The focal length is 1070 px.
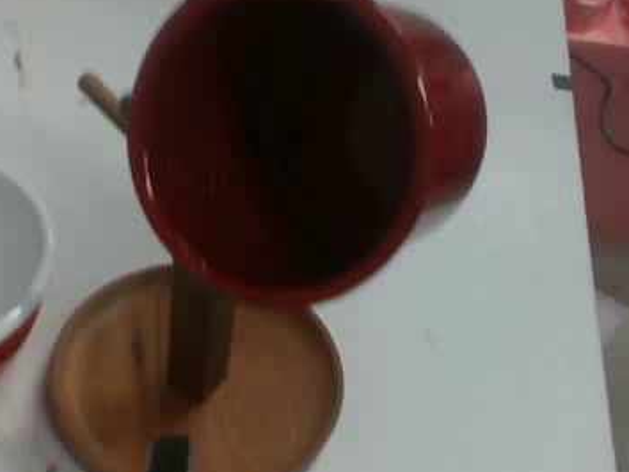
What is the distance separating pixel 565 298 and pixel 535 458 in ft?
0.39

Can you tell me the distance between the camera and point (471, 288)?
2.094 feet

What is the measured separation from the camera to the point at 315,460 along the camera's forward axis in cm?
53.9

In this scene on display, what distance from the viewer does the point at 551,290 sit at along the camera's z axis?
25.43 inches

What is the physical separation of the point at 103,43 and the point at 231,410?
0.34 meters

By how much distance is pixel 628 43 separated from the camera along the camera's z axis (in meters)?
1.29

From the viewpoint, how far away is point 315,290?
324 millimetres

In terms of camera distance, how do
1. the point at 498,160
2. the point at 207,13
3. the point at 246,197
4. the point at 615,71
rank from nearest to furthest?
the point at 207,13 < the point at 246,197 < the point at 498,160 < the point at 615,71

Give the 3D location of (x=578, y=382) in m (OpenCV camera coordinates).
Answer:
(0.144, 0.081, 0.599)

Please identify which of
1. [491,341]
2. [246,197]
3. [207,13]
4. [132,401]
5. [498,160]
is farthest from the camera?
[498,160]

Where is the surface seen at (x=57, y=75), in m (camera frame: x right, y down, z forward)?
(-0.176, -0.111, 0.733)

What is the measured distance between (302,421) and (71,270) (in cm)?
16.7

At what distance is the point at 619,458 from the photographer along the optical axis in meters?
1.27

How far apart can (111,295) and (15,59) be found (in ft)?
0.81

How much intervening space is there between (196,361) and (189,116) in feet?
0.63

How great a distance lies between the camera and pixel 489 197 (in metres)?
0.70

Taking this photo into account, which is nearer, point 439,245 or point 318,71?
point 318,71

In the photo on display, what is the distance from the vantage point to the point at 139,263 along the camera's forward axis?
0.62 meters

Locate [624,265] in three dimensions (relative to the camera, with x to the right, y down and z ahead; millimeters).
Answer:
(419, 41, 1496)

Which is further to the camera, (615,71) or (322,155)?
(615,71)

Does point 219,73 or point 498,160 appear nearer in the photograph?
point 219,73

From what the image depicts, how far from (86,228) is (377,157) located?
11.45 inches

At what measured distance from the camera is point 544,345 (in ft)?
2.02
